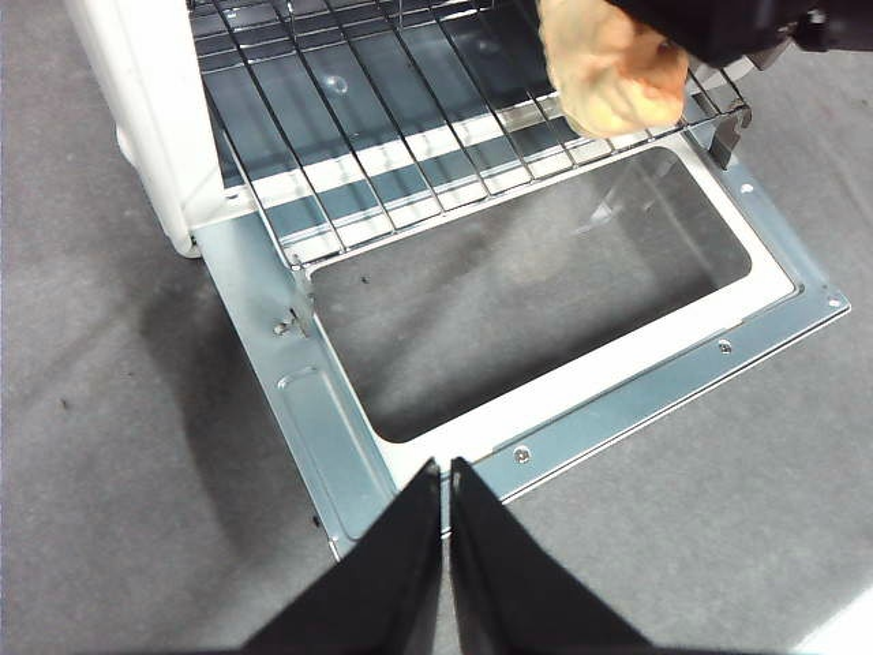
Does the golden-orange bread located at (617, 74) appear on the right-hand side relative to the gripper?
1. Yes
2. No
1

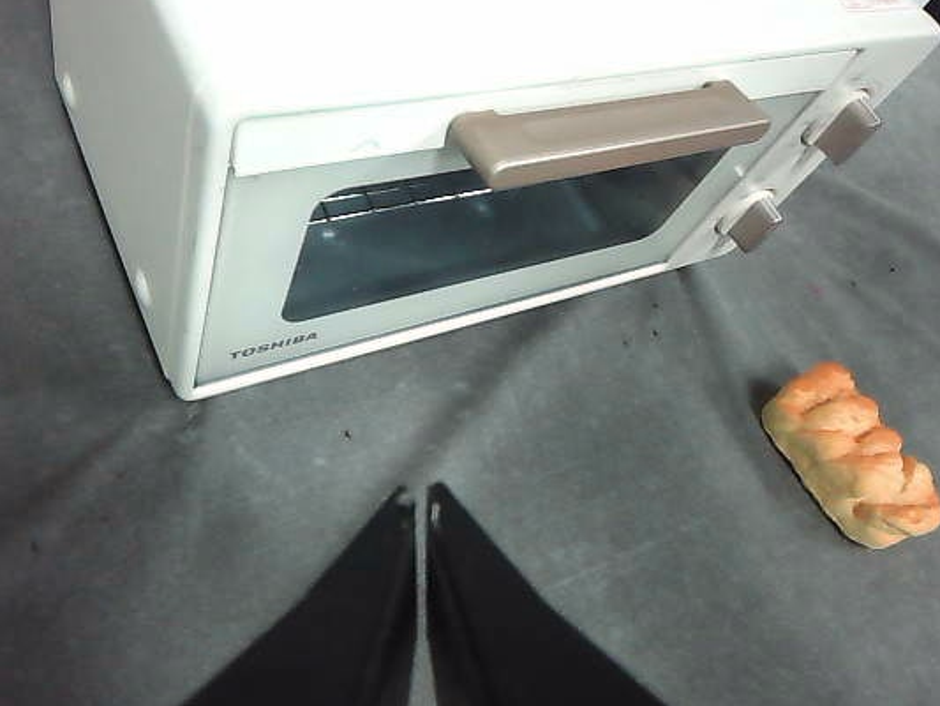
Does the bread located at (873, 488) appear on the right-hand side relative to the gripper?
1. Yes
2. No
1

